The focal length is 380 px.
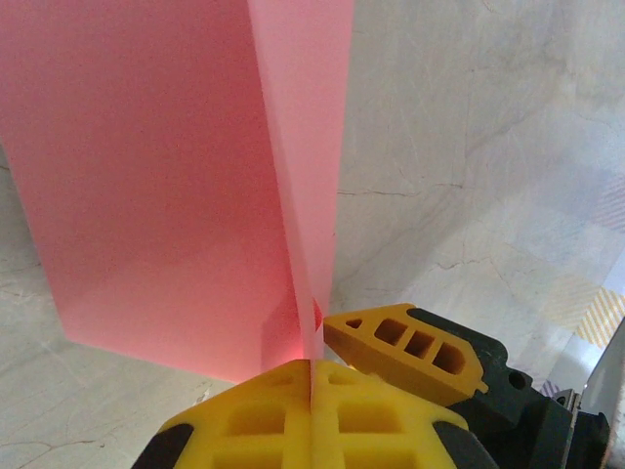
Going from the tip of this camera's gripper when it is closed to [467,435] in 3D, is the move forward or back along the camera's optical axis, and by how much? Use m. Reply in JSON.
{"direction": "back", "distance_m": 0.034}

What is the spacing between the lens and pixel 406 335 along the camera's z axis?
14.4 cm

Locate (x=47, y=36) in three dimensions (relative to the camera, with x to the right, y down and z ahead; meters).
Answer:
(-0.052, -0.040, 0.076)

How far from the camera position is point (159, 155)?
0.320 ft

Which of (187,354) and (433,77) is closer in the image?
(187,354)

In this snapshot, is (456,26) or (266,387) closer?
(266,387)

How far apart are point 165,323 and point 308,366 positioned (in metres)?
0.057

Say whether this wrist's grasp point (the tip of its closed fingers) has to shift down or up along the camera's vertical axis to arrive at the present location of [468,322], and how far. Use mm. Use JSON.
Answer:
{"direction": "down", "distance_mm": 30}

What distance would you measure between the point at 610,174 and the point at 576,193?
0.070 metres

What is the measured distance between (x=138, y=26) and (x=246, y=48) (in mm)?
27

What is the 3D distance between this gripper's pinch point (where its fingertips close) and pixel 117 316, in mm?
59

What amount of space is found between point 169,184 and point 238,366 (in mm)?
77

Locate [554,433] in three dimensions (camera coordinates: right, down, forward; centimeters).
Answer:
(7.8, 6.3, 12.0)

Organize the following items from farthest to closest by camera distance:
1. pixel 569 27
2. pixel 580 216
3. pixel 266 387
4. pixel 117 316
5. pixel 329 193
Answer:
pixel 580 216 > pixel 569 27 > pixel 329 193 > pixel 117 316 > pixel 266 387

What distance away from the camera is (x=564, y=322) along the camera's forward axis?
487 millimetres

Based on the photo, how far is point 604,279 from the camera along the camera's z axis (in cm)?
52.7

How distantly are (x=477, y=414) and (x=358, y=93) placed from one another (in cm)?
11.7

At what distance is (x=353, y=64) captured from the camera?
0.128m

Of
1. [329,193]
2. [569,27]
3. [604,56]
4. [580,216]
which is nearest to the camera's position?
[329,193]

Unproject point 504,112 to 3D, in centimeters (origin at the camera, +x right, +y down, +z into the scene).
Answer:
(10.3, -6.4, 19.8)

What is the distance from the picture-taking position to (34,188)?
8.6 centimetres

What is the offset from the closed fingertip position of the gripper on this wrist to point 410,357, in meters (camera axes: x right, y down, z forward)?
(0.037, 0.008, 0.045)

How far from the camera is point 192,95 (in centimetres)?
9.7

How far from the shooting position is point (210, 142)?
104 millimetres

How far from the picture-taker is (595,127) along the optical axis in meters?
0.283

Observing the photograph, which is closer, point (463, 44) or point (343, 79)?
point (343, 79)
